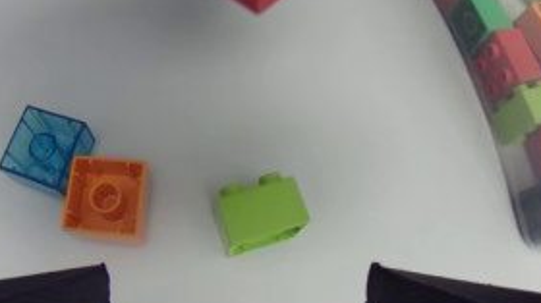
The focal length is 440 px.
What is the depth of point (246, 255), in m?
0.187
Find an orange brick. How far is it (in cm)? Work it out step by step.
Pixel: (107, 199)
Opposite edges: (101, 235), (110, 158)
Size in pixels = √((110 - 101)² + (235 - 158)²) = 78 px
Actual size ≈ 3.2 cm
Depth = focal length × actual size / size in pixels = 440 × 3.2 / 78 = 18.1 cm
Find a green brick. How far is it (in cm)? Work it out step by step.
Pixel: (261, 213)
Opposite edges: (216, 225), (303, 196)
Size in pixels = √((303 - 216)² + (225 - 196)²) = 92 px
Actual size ≈ 3.4 cm
Depth = focal length × actual size / size in pixels = 440 × 3.4 / 92 = 16.3 cm
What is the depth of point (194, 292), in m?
0.180
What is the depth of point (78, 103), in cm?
20.6
